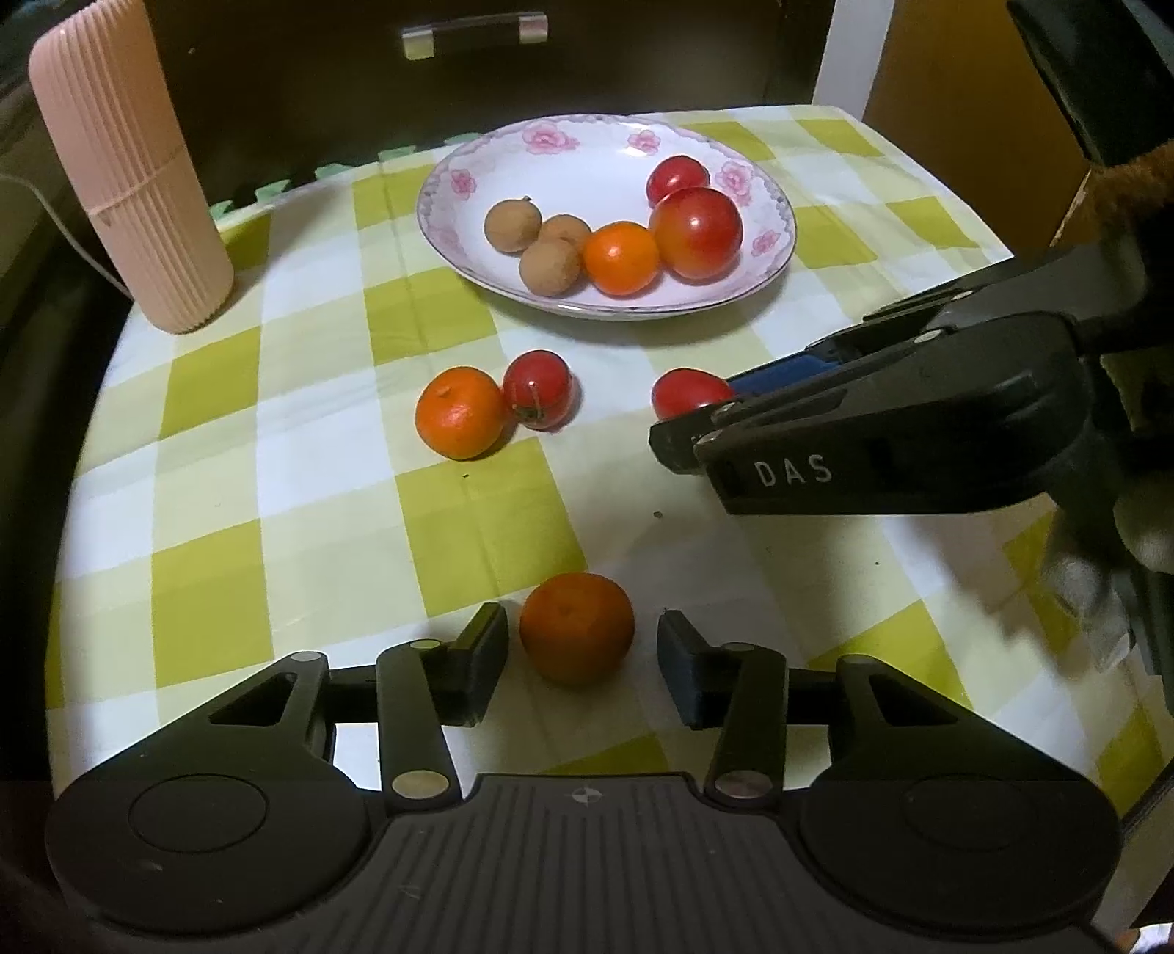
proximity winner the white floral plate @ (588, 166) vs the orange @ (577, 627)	orange
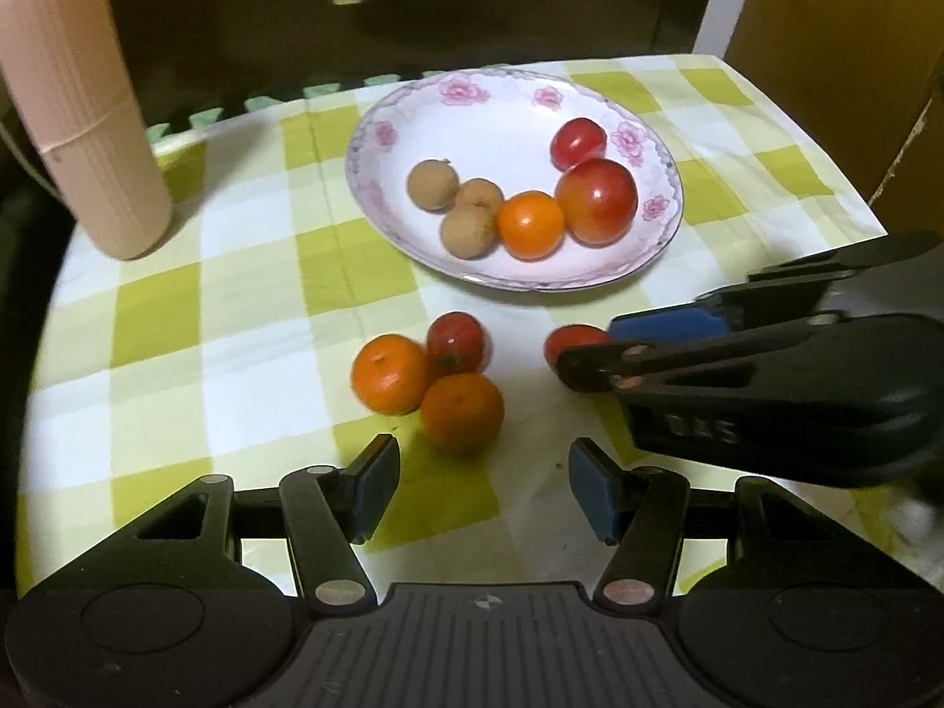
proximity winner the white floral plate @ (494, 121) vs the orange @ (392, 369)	orange
